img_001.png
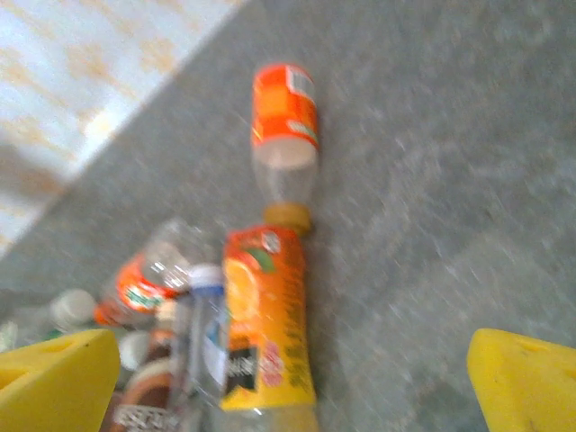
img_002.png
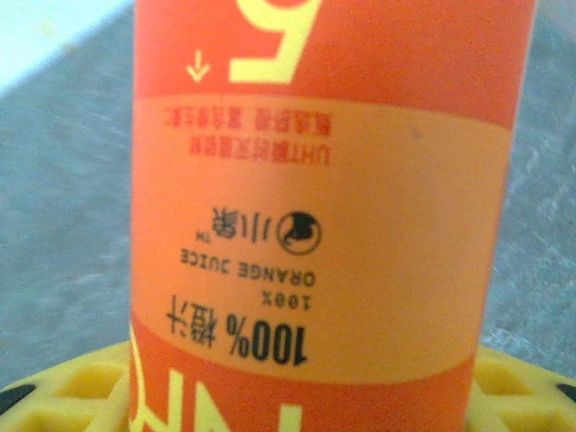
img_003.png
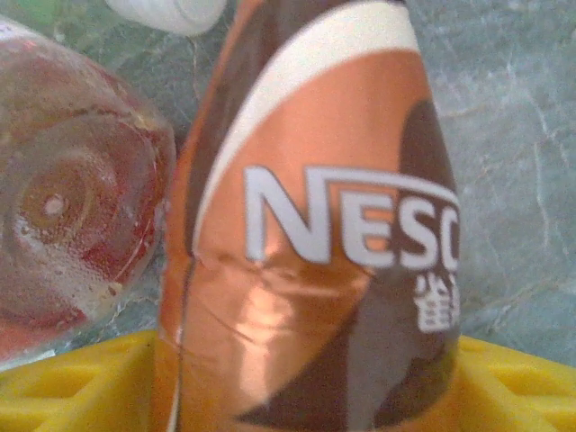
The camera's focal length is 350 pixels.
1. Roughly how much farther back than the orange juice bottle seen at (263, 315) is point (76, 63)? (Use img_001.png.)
about 24.1 cm
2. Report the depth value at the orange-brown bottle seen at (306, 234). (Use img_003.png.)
about 5.3 cm
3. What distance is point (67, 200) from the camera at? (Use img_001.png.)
about 56.8 cm
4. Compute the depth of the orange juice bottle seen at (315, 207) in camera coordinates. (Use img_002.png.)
about 4.7 cm
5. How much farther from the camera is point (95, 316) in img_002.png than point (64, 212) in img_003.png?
18.1 cm
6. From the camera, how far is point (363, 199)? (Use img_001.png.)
about 29.5 cm
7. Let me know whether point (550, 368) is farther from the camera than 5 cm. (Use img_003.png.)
yes
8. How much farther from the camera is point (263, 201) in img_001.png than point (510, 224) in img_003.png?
25.7 cm
